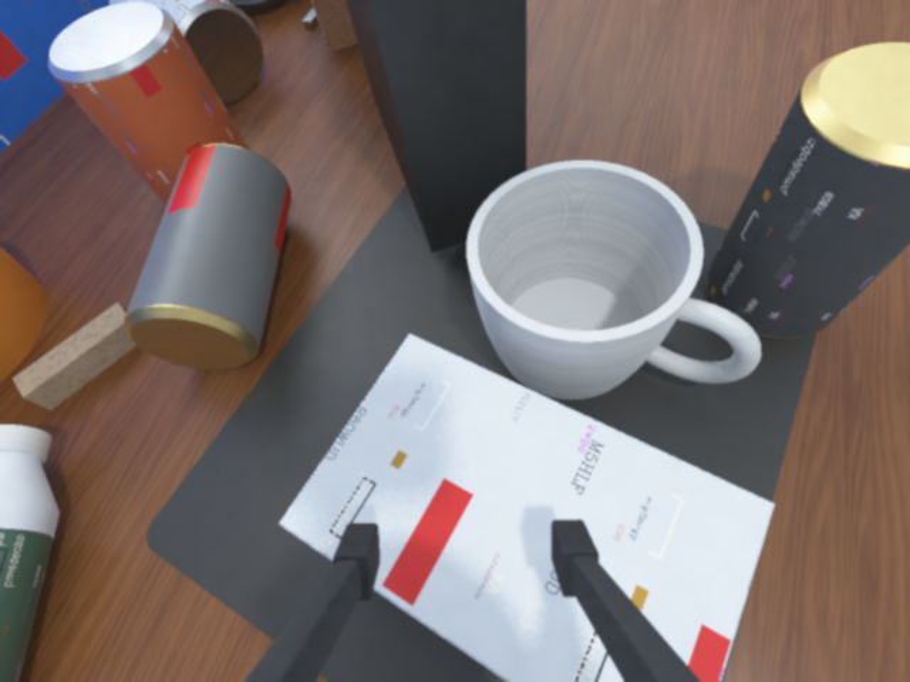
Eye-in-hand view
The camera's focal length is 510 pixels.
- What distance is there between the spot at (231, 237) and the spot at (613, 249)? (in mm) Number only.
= 205
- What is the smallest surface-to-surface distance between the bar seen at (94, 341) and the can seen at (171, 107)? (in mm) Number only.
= 86
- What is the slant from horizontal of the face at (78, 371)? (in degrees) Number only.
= 90
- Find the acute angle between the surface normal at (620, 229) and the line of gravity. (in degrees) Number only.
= 85
